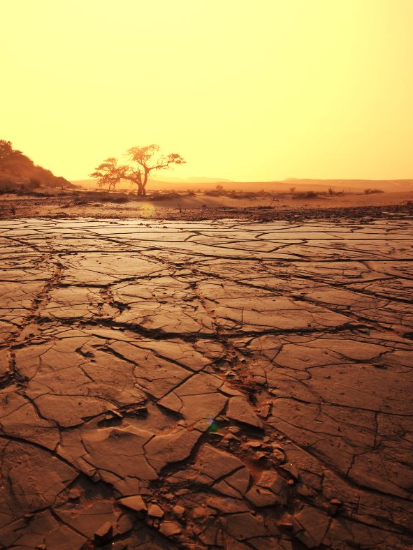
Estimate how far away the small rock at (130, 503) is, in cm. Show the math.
Edges: (118, 503), (146, 503)
Physical size ≈ 8.3 cm
Apparent size = 146 − 118 = 28 px
Focal length ≈ 350 px
Depth = focal length × physical size / apparent size = 350 × 8.3 / 28 = 103.8 cm
